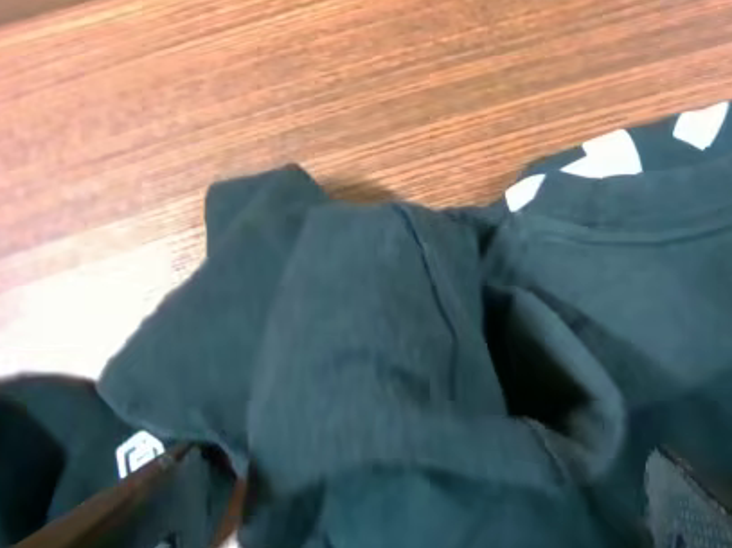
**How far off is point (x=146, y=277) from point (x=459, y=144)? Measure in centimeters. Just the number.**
12.9

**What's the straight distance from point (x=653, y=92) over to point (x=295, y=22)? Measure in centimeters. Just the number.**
14.4

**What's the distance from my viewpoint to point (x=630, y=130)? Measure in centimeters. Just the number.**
19.1

